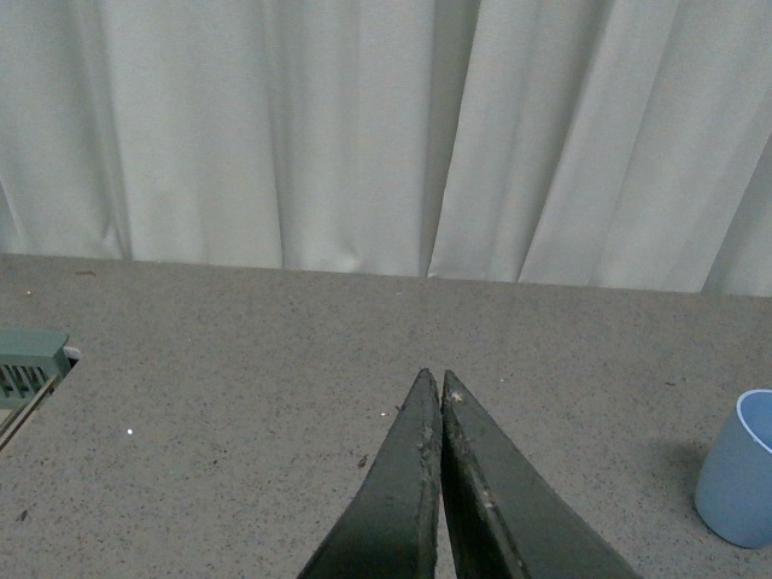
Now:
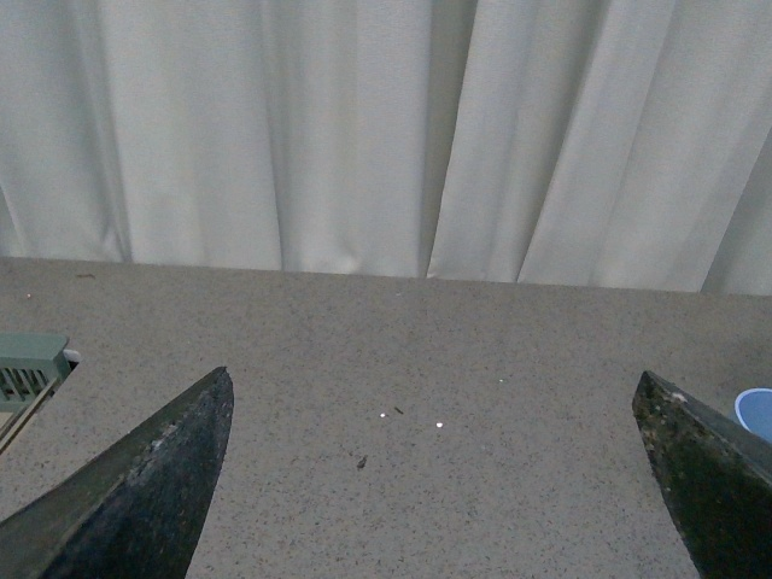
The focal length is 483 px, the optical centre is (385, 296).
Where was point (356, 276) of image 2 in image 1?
[357, 275]
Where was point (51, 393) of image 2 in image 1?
[50, 390]
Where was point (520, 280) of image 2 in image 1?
[521, 280]
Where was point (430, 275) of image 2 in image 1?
[430, 274]
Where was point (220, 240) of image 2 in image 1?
[220, 238]
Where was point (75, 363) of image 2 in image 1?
[75, 360]
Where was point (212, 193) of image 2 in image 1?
[213, 191]
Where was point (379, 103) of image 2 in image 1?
[381, 101]
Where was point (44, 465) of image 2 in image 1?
[43, 462]
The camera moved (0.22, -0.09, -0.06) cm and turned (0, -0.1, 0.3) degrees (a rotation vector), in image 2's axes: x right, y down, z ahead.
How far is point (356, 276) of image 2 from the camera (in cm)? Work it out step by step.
In image 1: (357, 275)
Lens distortion: small
Corrected for the turn = (357, 275) rotated by (0, 0.1, -0.3) degrees = (358, 275)
Parallax in x = 358 − 356 = 2 px, too small to triangulate
Estimated depth ≈ 66.2 cm
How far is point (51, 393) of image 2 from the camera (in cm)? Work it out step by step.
In image 1: (50, 390)
Lens distortion: small
Corrected for the turn = (50, 390) rotated by (0, 0.1, -0.3) degrees = (52, 392)
Parallax in x = 52 − 51 = 1 px, too small to triangulate
Estimated depth ≈ 47.6 cm
